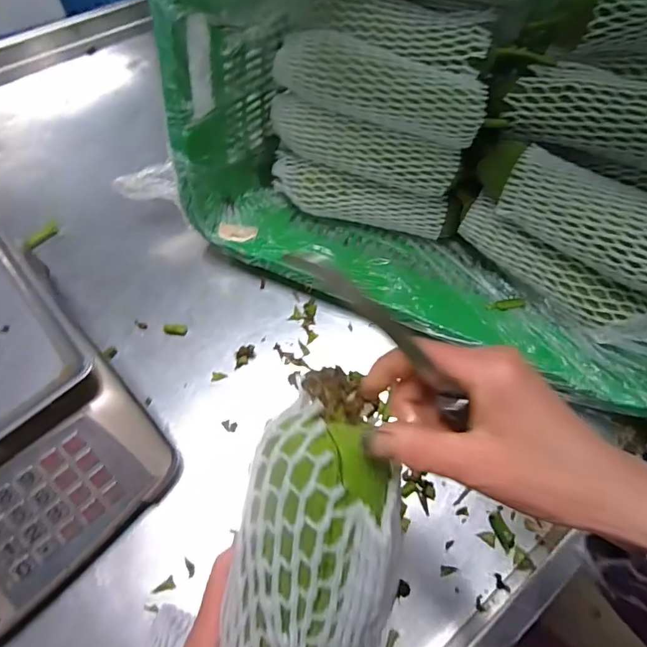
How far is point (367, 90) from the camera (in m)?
0.472
